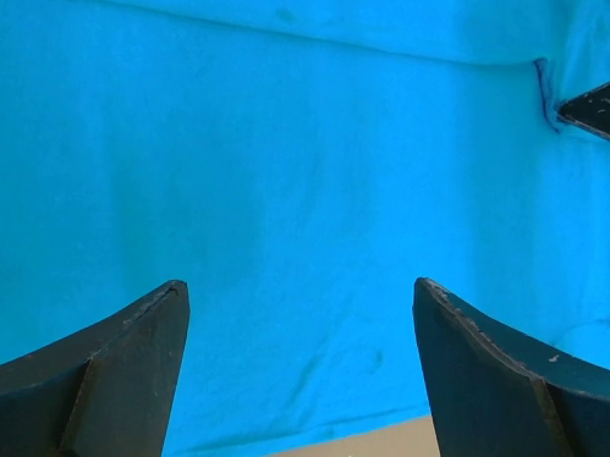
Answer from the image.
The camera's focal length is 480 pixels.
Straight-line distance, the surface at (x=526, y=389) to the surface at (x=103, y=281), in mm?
About 190mm.
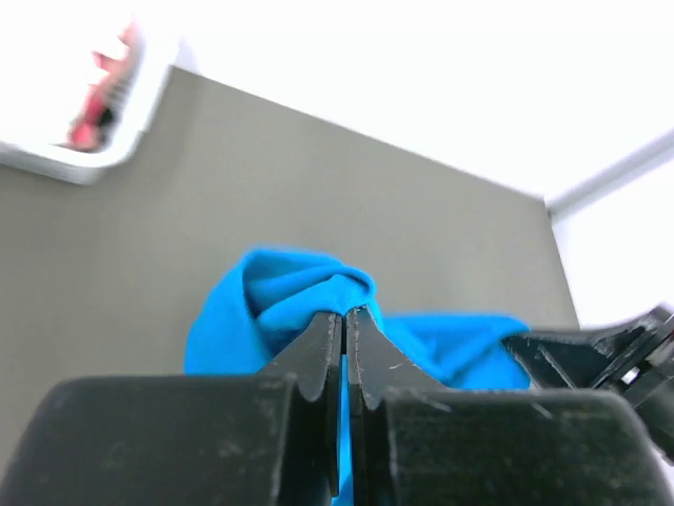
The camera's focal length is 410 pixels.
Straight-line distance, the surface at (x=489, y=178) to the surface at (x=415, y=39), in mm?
About 381mm.
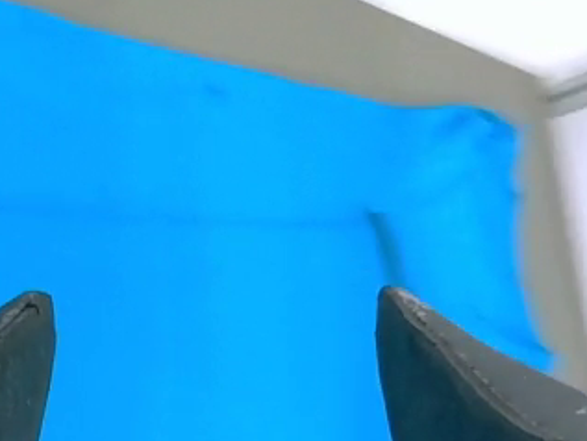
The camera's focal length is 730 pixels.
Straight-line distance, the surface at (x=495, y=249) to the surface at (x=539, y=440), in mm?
About 601mm.
